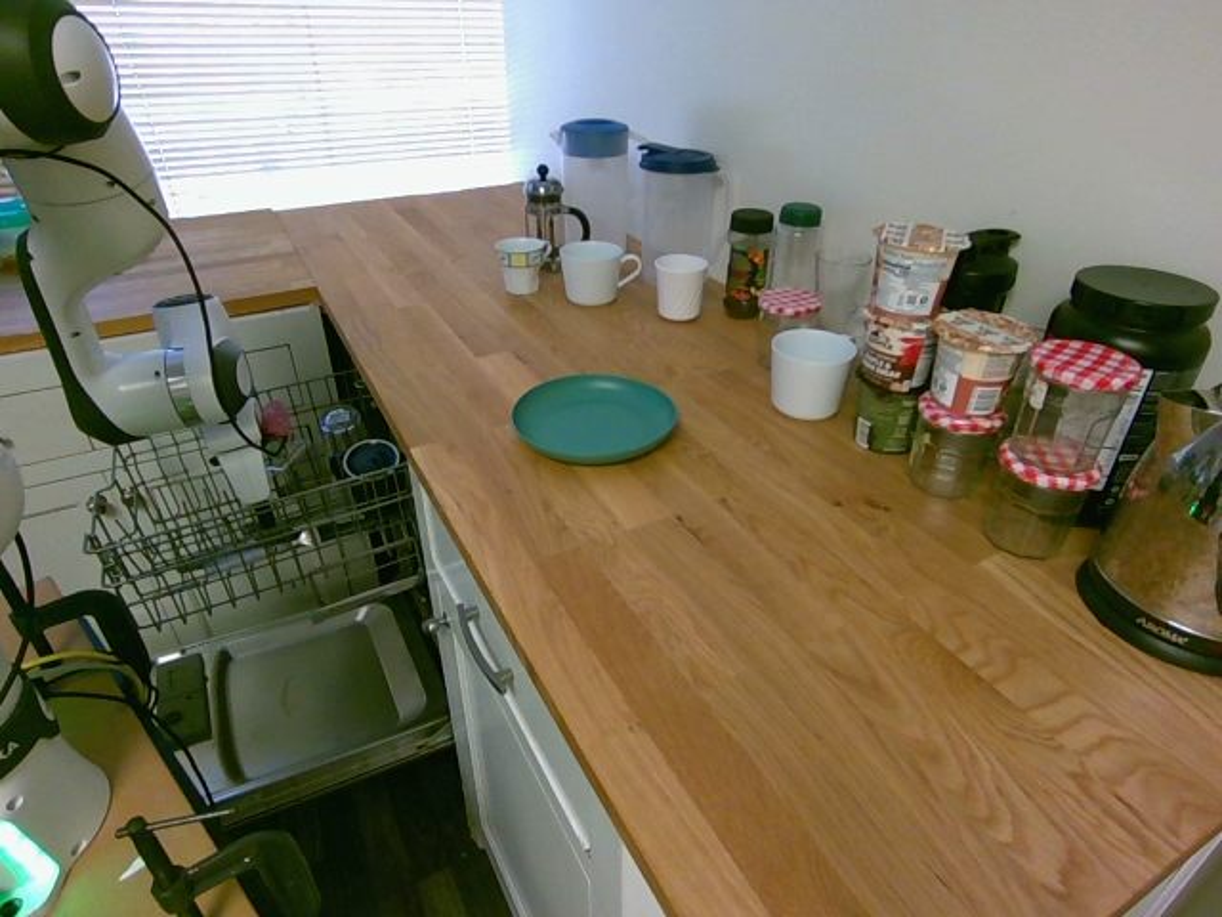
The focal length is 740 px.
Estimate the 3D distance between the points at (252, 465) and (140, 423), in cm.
14.4
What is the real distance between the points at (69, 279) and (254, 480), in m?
0.323
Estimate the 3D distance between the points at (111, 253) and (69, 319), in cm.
10.1
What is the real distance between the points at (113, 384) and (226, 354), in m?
0.116
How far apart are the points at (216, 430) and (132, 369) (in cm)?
13.0
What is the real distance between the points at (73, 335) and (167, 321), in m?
0.128
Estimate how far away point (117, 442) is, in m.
0.835
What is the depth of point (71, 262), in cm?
69.2
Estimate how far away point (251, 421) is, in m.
0.945
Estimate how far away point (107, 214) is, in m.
0.665
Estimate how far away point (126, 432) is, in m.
0.830
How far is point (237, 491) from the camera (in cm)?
94.8
